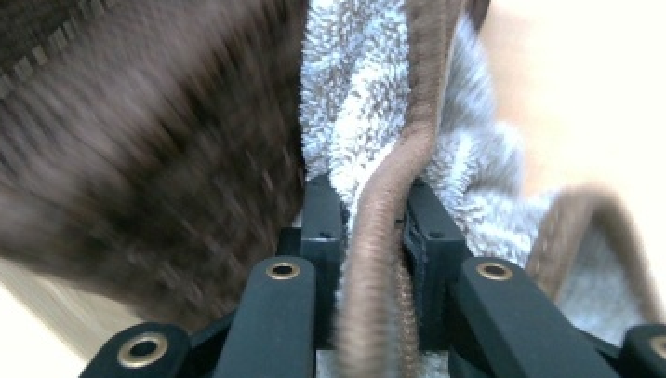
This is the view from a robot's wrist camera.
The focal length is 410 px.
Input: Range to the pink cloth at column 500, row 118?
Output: I'd need a view that shows the pink cloth, and this one doesn't.
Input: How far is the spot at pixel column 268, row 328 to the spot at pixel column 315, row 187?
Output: ~2.1 in
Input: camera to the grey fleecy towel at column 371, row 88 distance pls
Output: ~4.0 in
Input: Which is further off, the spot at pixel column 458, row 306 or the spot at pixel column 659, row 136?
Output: the spot at pixel column 659, row 136
